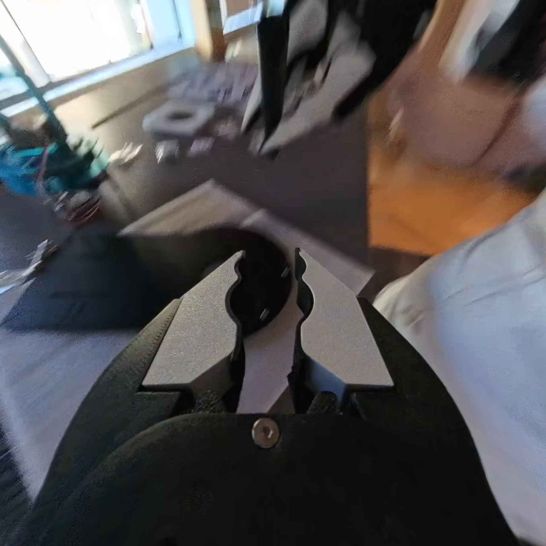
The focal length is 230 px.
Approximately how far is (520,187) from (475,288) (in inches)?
113.06

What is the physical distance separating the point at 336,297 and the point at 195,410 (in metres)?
0.063

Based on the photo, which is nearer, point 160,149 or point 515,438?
point 515,438

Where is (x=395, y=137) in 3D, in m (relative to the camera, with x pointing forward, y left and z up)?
(2.580, -1.385, 1.529)

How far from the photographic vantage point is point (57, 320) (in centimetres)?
21.9

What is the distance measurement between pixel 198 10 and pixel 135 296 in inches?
278.21

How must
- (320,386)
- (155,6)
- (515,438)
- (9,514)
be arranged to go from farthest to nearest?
(155,6) → (515,438) → (9,514) → (320,386)

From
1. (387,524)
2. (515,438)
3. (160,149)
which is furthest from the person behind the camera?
(160,149)

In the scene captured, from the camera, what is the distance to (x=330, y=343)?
0.245 feet

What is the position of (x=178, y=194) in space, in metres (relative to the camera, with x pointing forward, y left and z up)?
(0.353, 0.146, 0.122)

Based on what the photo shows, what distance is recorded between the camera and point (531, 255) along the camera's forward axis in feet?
0.661

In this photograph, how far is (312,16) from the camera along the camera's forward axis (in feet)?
0.539

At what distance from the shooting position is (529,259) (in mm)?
201

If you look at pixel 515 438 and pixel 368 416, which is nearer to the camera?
pixel 368 416

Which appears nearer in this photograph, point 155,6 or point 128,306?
point 128,306

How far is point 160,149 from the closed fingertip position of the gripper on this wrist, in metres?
0.421

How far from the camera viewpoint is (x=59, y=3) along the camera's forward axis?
2.914 meters

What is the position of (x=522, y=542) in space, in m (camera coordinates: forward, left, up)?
(0.220, -0.240, -0.259)

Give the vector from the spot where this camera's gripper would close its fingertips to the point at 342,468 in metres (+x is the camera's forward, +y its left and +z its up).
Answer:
(-0.108, -0.014, -0.053)

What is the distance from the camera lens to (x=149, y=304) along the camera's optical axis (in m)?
0.227

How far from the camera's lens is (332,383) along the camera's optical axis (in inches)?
2.54

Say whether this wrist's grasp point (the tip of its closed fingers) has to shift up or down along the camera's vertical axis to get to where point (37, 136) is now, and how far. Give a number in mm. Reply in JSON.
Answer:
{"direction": "up", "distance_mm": 143}

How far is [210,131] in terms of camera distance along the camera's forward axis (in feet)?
1.614

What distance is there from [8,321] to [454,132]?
1.713 ft

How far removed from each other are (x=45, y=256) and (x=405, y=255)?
183.8 centimetres

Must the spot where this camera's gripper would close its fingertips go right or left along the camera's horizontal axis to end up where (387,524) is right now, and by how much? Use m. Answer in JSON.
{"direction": "right", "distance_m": 0.020}

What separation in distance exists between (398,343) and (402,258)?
5.871 feet
